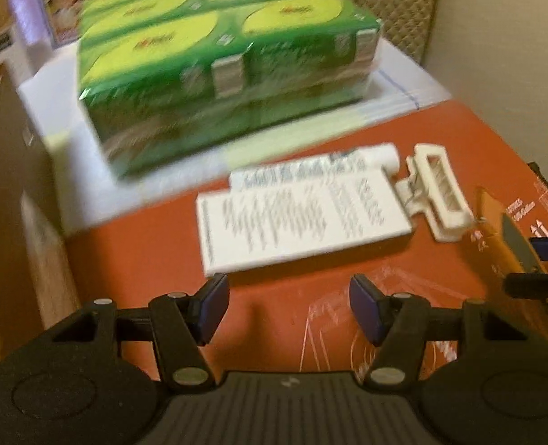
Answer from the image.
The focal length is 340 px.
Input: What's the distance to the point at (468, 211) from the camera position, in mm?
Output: about 233 mm
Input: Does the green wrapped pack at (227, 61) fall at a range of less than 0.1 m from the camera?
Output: no
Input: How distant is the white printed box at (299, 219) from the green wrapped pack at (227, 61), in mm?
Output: about 127 mm
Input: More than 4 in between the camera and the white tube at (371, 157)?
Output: yes
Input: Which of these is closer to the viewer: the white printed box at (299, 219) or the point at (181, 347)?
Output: the point at (181, 347)
